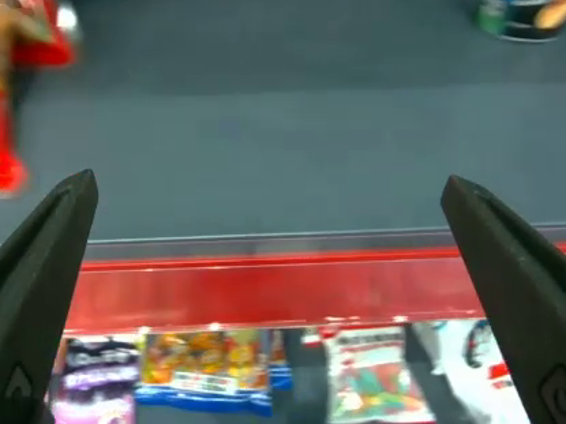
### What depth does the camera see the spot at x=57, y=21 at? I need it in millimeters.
It's roughly 304 mm from the lens.

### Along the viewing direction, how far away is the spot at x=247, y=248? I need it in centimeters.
The camera is 21.1 cm from the spot at x=247, y=248.

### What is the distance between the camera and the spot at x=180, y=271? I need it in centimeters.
It's about 20.5 cm away.

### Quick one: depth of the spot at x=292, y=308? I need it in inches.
Looks like 8.5 in.

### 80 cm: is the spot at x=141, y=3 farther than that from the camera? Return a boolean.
false

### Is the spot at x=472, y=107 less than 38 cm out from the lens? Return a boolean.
true

